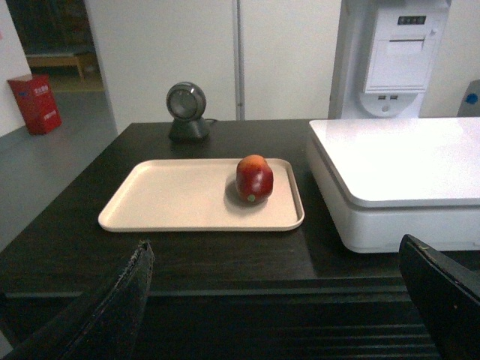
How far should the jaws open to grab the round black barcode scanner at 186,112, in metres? That'd be about 0.081 m.
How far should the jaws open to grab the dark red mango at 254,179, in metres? That'd be about 0.059 m.
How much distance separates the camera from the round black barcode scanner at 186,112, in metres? Estimated at 0.711 m.
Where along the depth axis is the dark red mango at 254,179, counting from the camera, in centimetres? 45.7 cm.
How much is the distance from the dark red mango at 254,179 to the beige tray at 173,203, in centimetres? Roughly 14.1 cm.
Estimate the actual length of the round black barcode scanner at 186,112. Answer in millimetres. About 138 mm, I think.
